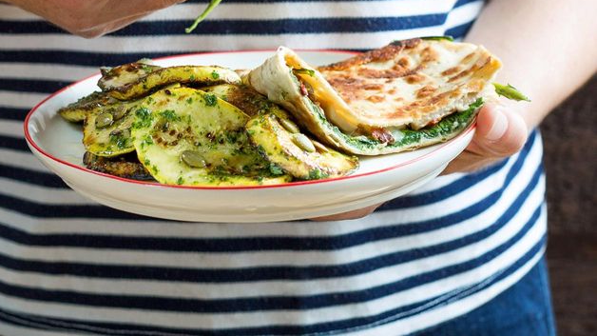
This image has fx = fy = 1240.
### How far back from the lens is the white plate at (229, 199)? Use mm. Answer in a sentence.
The white plate at (229, 199) appears at a camera distance of 623 millimeters.

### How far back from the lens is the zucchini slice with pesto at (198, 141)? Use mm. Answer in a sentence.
The zucchini slice with pesto at (198, 141) appears at a camera distance of 691 millimeters.

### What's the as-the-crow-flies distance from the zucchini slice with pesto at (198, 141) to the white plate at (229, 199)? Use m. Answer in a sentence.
Measured point to point, the zucchini slice with pesto at (198, 141) and the white plate at (229, 199) are 0.073 meters apart.

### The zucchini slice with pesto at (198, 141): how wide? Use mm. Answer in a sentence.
The width across the zucchini slice with pesto at (198, 141) works out to 51 millimeters.

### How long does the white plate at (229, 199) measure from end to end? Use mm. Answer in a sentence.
Judging from the image, the white plate at (229, 199) is about 213 millimeters long.

